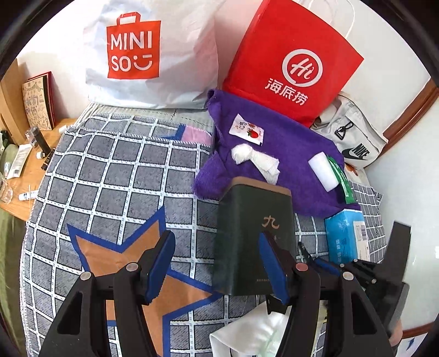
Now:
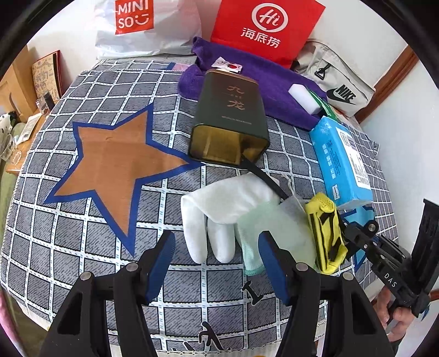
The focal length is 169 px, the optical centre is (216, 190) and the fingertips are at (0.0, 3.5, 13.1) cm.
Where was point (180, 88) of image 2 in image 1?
[197, 188]
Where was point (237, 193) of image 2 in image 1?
[258, 326]
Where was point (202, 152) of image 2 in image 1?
[227, 288]
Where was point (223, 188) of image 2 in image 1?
[246, 324]
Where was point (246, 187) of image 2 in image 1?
[265, 320]
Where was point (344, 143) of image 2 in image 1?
[357, 239]
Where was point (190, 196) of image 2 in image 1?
[216, 334]
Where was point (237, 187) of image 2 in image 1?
[258, 321]
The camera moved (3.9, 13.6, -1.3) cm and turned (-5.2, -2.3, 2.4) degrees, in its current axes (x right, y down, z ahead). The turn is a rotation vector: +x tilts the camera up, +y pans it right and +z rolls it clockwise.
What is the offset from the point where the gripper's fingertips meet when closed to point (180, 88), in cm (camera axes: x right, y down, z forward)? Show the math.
Same point in image 1: (197, 188)
Lens distortion: too large to triangulate
Depth ≈ 22.0 cm
Right of the camera ≈ -5.6 cm
Down from the camera ≈ -15.7 cm
Offset = (right, down, depth) − fingertips = (-5.6, -15.7, 22.0) − (0.0, 3.5, 13.1) = (-5.6, -19.2, 8.9) cm
If I closed now, would that point be between the fingertips? no
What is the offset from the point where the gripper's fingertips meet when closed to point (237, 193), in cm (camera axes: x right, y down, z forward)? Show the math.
Same point in image 1: (258, 326)
Lens distortion: too large to triangulate
Depth ≈ 16.7 cm
Right of the camera = (x − centre x) × depth ÷ focal length = (237 − 216) × 16.7 ÷ 169 = 2.1 cm
Down from the camera = (y − centre y) × depth ÷ focal length = (193 − 190) × 16.7 ÷ 169 = 0.3 cm
Offset = (right, down, depth) − fingertips = (2.1, 0.3, 16.7) − (0.0, 3.5, 13.1) = (2.1, -3.2, 3.6) cm
If I closed now, would that point be between the fingertips? no
